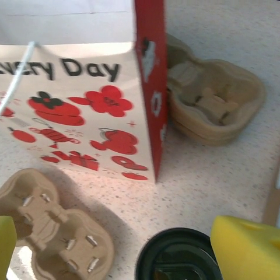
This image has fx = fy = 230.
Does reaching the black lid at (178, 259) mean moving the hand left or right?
right
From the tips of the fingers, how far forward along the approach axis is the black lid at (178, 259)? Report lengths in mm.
66 millimeters
